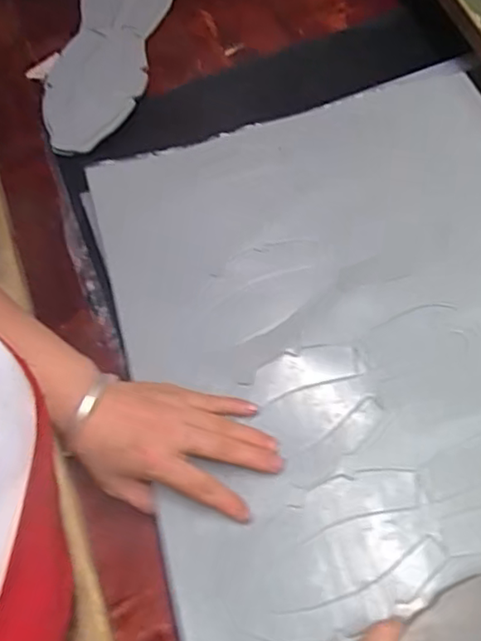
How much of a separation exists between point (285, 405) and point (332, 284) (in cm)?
11.4

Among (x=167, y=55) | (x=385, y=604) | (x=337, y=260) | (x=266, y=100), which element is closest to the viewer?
(x=385, y=604)

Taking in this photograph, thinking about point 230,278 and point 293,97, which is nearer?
point 230,278

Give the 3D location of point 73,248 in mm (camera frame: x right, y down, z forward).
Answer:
(-159, -69, 606)

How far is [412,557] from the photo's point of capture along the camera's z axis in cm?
44.1

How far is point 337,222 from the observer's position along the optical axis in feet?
1.83

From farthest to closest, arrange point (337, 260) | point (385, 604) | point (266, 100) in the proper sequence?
point (266, 100), point (337, 260), point (385, 604)

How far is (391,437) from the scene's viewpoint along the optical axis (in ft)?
1.56

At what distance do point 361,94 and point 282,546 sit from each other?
431mm

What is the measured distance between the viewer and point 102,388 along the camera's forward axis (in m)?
0.47

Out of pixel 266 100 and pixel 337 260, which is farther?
pixel 266 100

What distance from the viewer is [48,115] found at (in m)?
0.66

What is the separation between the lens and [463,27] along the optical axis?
594 millimetres

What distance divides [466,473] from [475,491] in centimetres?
1.4

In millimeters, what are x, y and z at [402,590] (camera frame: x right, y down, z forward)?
(114, 189, 433)

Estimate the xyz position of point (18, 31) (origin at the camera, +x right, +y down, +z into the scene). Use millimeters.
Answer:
(-251, -328, 723)

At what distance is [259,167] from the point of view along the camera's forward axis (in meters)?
0.59

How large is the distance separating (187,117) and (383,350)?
0.32m

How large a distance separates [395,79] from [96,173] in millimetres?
311

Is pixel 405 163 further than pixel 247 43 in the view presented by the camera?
No

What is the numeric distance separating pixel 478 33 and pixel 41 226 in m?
0.46

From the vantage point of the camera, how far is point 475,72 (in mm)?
609

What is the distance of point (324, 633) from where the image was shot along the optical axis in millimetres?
426
